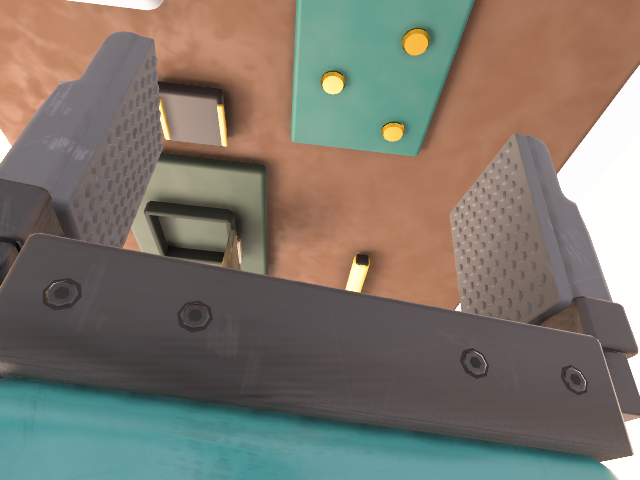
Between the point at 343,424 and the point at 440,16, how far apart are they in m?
0.340

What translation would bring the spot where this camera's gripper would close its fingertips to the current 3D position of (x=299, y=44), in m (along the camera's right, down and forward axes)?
(-0.019, -0.128, 0.227)

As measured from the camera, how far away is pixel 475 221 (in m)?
0.130

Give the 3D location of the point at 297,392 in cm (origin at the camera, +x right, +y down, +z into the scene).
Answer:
(-0.3, 2.1, 6.0)

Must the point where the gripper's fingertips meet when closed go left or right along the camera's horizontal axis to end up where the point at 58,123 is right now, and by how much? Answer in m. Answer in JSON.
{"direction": "left", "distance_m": 0.052}

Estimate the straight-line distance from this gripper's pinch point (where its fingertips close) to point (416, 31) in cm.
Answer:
25.5

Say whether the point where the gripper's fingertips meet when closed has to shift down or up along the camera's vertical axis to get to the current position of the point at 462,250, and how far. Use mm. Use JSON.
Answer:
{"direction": "down", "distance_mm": 32}

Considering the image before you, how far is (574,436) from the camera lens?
6.6 cm

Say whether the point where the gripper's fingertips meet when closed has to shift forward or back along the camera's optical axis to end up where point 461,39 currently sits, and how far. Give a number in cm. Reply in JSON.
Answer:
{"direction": "forward", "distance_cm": 22.4}

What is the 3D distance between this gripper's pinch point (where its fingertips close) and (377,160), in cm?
34.7

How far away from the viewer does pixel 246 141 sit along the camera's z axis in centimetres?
45.7

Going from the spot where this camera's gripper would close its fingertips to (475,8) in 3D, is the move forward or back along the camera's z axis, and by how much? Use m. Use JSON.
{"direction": "forward", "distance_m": 0.204}

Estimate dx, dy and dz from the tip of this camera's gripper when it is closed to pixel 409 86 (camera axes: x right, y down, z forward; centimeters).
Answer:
(7.4, -10.3, 25.1)

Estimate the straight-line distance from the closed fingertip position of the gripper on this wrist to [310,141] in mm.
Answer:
317

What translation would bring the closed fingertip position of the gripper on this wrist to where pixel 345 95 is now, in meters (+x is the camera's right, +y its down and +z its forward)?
(0.020, -0.099, 0.263)

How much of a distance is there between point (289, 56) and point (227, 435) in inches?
14.48

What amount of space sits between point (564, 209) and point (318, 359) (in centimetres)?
7.6

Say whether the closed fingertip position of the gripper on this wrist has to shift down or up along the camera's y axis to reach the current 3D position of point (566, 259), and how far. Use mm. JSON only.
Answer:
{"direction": "down", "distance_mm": 33}

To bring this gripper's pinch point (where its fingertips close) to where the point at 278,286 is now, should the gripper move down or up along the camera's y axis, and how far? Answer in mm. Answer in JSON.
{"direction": "down", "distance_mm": 36}

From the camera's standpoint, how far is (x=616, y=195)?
4.836ft
